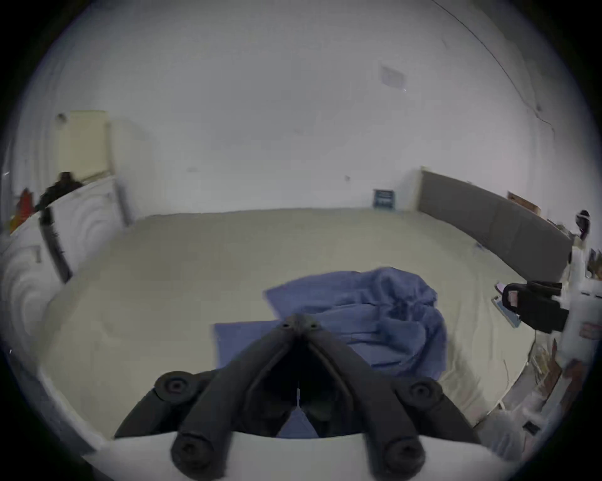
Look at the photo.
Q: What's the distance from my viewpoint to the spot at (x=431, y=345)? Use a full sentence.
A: From the look of it, the spot at (x=431, y=345) is 26.7 centimeters from the camera.
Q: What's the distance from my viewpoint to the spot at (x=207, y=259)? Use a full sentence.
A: From the look of it, the spot at (x=207, y=259) is 57.2 centimeters from the camera.
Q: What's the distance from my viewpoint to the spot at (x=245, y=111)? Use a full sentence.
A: From the look of it, the spot at (x=245, y=111) is 77.5 centimeters from the camera.
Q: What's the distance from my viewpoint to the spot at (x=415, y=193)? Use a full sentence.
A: From the look of it, the spot at (x=415, y=193) is 115.2 centimeters from the camera.
